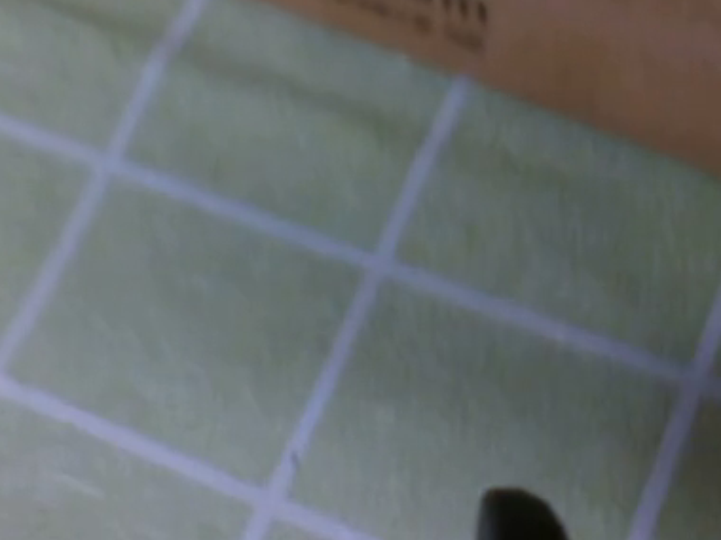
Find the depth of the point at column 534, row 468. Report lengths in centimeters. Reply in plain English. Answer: Seen from the camera, the point at column 534, row 468 lies at a depth of 16.5 centimeters.
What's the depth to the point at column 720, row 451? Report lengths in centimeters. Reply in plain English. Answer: The point at column 720, row 451 appears at a camera distance of 16.5 centimeters.
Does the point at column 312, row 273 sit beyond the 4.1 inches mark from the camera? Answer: Yes.
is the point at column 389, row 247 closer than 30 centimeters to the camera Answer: Yes.
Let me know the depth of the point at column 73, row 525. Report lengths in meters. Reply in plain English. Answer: The point at column 73, row 525 appears at a camera distance of 0.166 meters.
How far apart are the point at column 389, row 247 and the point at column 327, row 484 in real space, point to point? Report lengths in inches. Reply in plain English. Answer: In the real scene, the point at column 389, row 247 and the point at column 327, row 484 are separated by 1.5 inches, point to point.
